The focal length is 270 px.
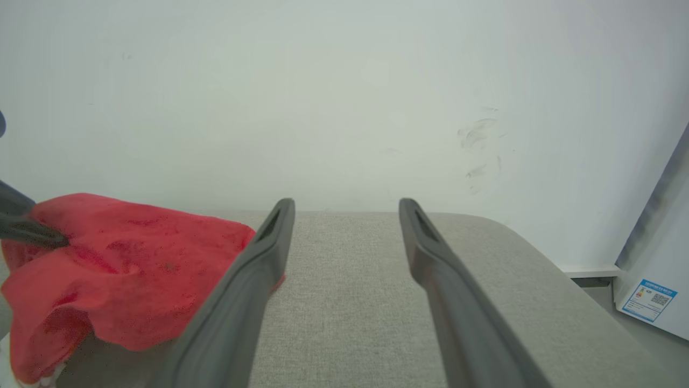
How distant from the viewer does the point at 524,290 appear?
30.1 centimetres

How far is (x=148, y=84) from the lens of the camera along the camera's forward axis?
20.62 inches

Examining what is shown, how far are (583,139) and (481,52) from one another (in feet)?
1.096

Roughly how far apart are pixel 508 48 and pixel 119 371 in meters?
0.737

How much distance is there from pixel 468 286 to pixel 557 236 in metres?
0.847

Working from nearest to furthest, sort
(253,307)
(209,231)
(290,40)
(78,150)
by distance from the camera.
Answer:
(253,307) < (209,231) < (290,40) < (78,150)

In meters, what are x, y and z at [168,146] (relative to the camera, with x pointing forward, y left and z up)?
(0.575, 0.386, 0.098)

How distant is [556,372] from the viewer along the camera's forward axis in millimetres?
214

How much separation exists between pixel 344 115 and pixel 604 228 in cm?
78.2

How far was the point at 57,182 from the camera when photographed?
0.605 metres

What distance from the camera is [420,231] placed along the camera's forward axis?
8.8 centimetres

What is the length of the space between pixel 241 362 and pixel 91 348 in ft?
0.826

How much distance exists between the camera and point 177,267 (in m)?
0.225

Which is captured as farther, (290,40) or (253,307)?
(290,40)

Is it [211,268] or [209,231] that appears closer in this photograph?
[211,268]

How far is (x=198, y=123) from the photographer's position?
1.826 feet

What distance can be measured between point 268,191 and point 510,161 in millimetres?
575

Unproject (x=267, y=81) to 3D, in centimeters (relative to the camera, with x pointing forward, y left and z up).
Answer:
(52.8, 15.2, 22.2)

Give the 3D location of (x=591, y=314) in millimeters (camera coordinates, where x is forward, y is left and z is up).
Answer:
(273, -273, -136)

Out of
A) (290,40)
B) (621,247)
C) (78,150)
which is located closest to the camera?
(290,40)

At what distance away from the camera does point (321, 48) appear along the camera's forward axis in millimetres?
508

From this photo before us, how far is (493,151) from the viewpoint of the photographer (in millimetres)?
597

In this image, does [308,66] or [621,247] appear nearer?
[308,66]
